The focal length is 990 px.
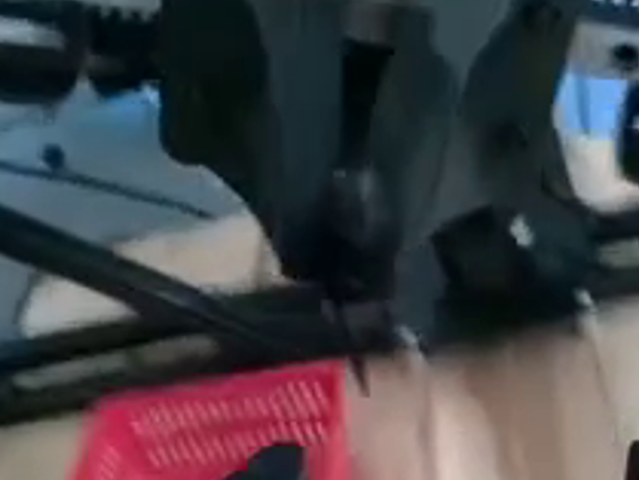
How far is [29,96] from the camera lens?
20.7 centimetres

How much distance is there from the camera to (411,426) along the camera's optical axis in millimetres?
561

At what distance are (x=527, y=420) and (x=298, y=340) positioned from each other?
15.7cm

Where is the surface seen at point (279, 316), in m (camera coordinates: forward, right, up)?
(0.623, -0.024, -0.049)

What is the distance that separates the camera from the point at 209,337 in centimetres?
64.5

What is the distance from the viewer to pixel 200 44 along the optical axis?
0.180 metres

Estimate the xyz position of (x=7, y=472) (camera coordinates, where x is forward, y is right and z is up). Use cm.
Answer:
(63.8, -19.9, -15.0)

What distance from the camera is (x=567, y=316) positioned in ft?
1.918

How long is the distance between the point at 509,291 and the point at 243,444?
0.179 m

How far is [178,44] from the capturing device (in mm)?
184

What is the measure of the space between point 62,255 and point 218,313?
9.7cm

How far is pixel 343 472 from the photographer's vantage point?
515 mm

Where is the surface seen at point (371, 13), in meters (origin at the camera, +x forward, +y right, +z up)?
(0.170, 0.009, 0.038)

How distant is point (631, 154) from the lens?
20.9cm

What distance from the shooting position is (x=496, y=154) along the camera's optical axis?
0.188m

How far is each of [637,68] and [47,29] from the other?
12.2cm
